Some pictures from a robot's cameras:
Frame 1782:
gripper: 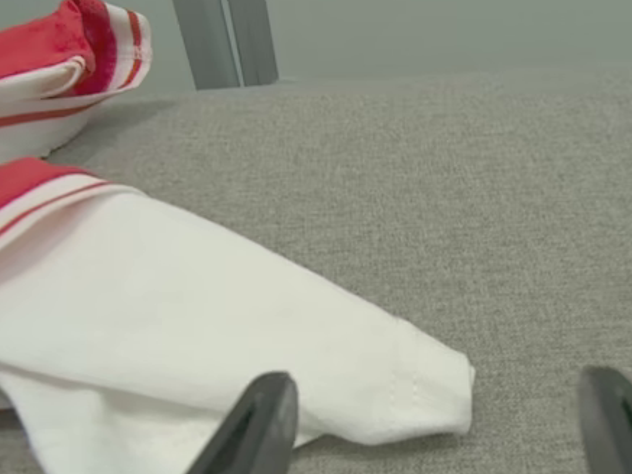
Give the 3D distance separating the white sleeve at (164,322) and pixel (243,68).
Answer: It's about 52.8cm.
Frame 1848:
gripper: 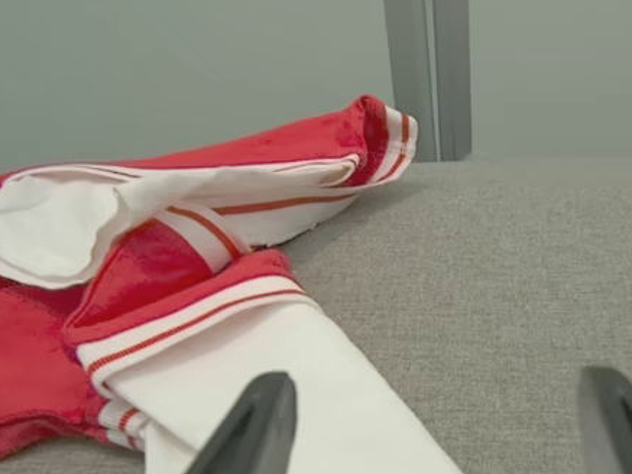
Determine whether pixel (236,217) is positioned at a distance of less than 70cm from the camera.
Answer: Yes
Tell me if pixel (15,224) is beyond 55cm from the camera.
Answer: No
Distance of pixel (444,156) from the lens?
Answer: It's roughly 73.4cm from the lens.
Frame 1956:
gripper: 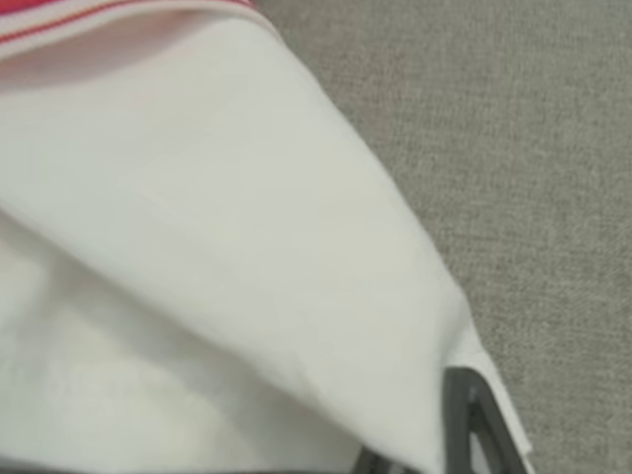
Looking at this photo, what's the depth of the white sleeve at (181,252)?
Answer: The camera is 11.0cm from the white sleeve at (181,252).
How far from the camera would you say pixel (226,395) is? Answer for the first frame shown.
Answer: About 15.6cm.
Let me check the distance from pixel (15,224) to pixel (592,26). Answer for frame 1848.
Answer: Estimated: 53.0cm.
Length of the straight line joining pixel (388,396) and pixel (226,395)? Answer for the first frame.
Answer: approx 3.5cm
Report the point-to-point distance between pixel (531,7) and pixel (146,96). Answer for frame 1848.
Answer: approx 37.9cm
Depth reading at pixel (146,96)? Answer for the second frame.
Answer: Depth: 75.6cm.
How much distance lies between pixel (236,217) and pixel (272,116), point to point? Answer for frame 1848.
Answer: 45.3cm or so.
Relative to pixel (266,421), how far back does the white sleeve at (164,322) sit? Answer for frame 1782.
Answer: The gap is 7.2cm.
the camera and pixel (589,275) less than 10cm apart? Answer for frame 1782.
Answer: No
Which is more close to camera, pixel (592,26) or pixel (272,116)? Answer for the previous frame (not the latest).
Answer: Pixel (592,26), I think.
